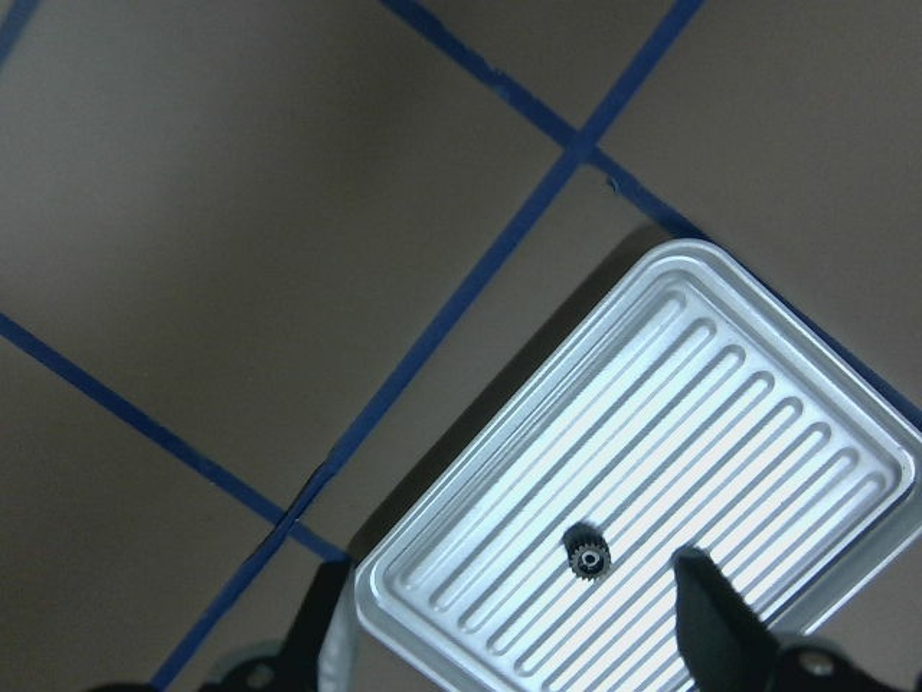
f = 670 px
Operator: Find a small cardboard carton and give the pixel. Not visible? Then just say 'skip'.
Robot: skip
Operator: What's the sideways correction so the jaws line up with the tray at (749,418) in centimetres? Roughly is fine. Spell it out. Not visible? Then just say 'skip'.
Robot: Thirteen centimetres to the right
